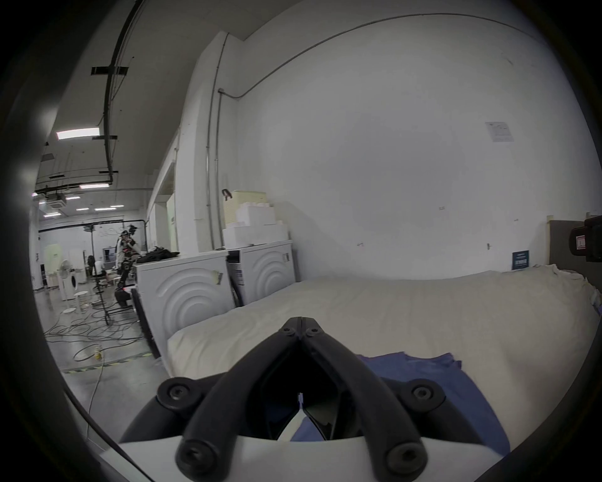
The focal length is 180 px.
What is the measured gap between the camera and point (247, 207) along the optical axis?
49.90 inches

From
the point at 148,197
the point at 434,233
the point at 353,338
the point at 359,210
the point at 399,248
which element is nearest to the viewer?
the point at 353,338

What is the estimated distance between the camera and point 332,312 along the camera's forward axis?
76.9cm

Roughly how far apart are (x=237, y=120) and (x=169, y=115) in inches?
86.11

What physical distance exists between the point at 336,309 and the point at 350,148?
3.874 feet

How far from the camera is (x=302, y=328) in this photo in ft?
0.31

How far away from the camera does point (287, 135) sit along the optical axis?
161.1 centimetres

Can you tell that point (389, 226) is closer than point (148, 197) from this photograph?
Yes

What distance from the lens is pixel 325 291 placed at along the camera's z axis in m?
1.09

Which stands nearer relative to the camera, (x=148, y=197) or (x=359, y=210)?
(x=359, y=210)

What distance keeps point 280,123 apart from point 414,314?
2.02 metres

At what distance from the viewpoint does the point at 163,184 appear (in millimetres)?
2826

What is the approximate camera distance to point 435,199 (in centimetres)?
94.8

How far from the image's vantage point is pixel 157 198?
11.140 feet

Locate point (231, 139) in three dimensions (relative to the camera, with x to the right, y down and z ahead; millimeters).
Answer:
(-948, -1378, 2022)

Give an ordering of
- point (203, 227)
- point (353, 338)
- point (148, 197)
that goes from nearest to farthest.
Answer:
point (353, 338), point (203, 227), point (148, 197)

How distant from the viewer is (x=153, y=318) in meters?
0.61

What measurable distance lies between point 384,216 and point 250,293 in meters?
1.08

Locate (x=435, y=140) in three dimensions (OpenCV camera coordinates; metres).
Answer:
(0.933, -0.703, 0.867)

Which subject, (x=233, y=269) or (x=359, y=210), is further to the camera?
(x=359, y=210)

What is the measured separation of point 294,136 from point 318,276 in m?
1.35

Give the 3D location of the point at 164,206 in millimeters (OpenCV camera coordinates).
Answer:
(-3445, -888, 3547)

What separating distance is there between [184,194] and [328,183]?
5.547 feet
